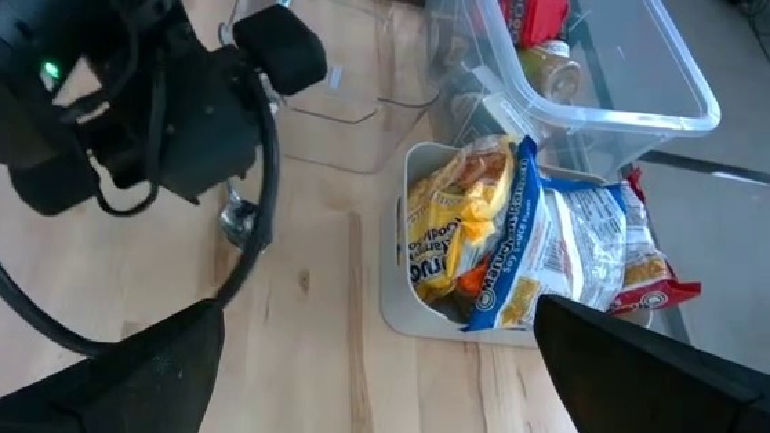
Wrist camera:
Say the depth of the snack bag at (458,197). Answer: The z-distance from the camera to the snack bag at (458,197) is 12.2 in.
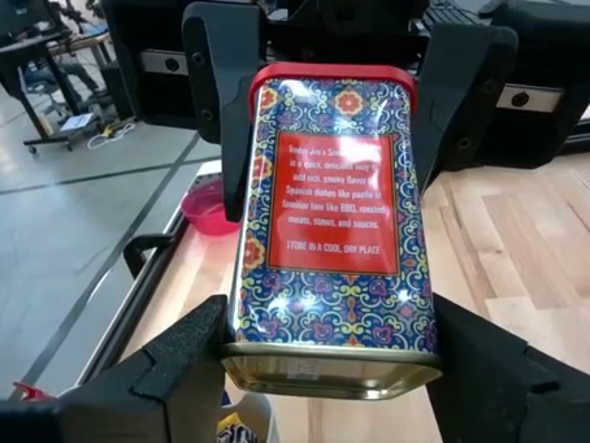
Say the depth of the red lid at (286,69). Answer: The z-distance from the camera to the red lid at (286,69) is 4.6 in.
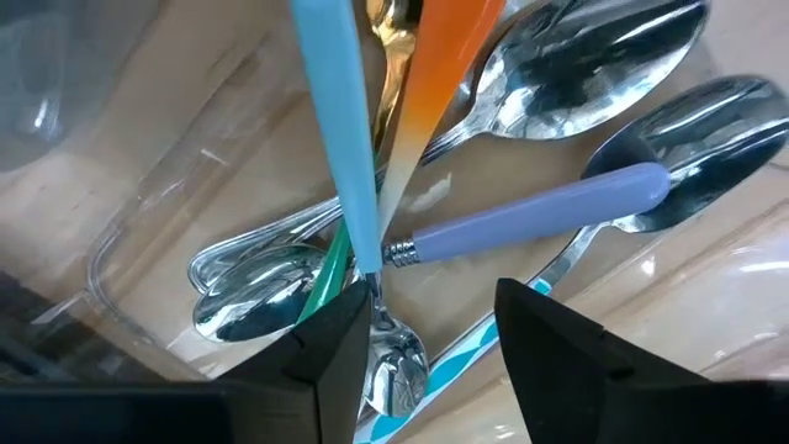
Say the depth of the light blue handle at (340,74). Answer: The z-distance from the camera to the light blue handle at (340,74) is 3.8 in.
